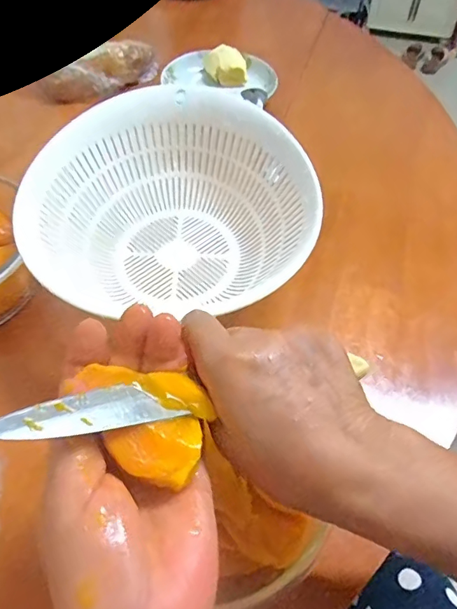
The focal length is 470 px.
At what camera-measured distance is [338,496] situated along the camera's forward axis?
0.693 feet

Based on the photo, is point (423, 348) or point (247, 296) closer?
point (247, 296)

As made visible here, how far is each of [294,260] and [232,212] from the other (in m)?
0.162

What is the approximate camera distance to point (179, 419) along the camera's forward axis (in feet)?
0.732

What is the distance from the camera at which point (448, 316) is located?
1.386ft

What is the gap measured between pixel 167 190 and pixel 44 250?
165mm

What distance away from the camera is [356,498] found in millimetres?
210

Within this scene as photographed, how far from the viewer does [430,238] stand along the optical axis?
47.8 centimetres

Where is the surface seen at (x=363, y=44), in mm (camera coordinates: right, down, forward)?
(206, -397, 715)

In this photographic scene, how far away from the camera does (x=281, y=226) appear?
42.9 cm

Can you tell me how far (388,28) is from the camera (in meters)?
2.126

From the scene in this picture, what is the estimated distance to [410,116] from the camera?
59.9 centimetres

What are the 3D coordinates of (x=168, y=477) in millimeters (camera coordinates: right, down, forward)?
(-27, 77, 210)

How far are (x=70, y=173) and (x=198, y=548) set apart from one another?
0.361 metres

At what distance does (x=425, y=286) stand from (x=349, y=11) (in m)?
2.255

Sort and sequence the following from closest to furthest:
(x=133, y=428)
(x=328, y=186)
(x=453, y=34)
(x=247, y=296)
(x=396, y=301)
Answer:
(x=133, y=428), (x=247, y=296), (x=396, y=301), (x=328, y=186), (x=453, y=34)

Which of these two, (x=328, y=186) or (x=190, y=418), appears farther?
(x=328, y=186)

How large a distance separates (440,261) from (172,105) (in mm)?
312

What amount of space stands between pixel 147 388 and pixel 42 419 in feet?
0.165

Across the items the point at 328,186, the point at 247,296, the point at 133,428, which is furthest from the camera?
the point at 328,186

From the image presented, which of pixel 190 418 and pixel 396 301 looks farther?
pixel 396 301

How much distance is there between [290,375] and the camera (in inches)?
8.90

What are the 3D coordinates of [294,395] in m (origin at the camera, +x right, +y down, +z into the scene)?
(0.031, 0.043, 0.222)
